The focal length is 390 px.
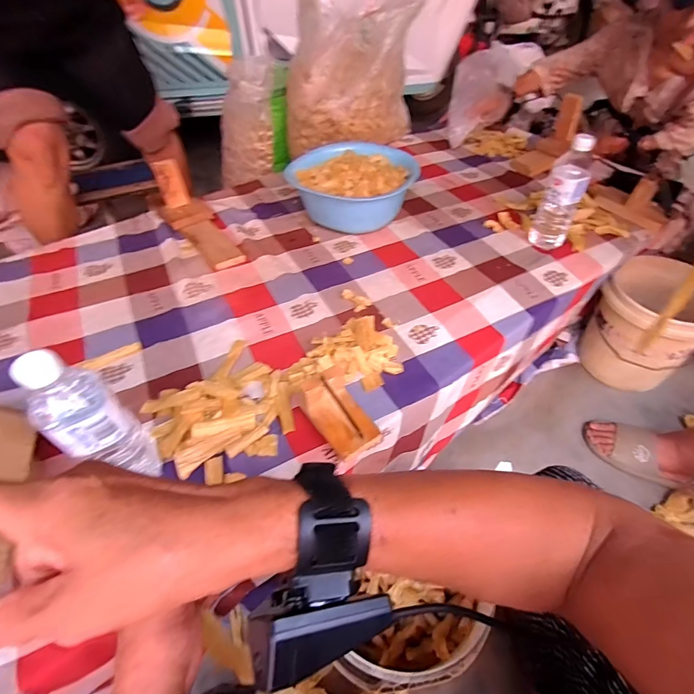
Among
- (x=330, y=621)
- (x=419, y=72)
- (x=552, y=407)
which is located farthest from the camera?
(x=419, y=72)

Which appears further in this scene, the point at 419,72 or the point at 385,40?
the point at 419,72

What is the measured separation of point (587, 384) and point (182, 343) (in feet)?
3.19

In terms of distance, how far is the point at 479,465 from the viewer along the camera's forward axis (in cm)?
88.4

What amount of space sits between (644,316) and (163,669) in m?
0.98

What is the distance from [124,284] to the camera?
2.521ft

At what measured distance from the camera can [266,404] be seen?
56.2cm

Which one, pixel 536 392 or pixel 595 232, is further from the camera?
pixel 536 392

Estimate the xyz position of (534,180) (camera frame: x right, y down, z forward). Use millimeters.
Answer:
(491, -432, 1001)

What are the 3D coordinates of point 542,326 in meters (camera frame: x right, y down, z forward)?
(0.373, -0.038, 0.721)

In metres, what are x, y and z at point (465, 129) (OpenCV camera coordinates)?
(0.337, -0.610, 1.101)

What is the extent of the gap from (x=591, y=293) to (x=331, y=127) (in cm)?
79.7

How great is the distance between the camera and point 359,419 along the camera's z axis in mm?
509

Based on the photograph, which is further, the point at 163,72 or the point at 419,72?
the point at 419,72

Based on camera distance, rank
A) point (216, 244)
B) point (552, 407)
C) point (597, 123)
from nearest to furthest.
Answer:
point (216, 244) → point (552, 407) → point (597, 123)

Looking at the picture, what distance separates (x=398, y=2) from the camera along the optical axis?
3.153 feet

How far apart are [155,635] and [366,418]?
1.007ft

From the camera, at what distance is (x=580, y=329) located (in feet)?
3.50

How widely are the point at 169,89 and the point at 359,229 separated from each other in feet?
4.14

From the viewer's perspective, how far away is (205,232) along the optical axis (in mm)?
829

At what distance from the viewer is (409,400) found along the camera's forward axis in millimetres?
566

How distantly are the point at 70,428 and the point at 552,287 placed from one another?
2.437ft

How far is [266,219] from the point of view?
2.950 ft
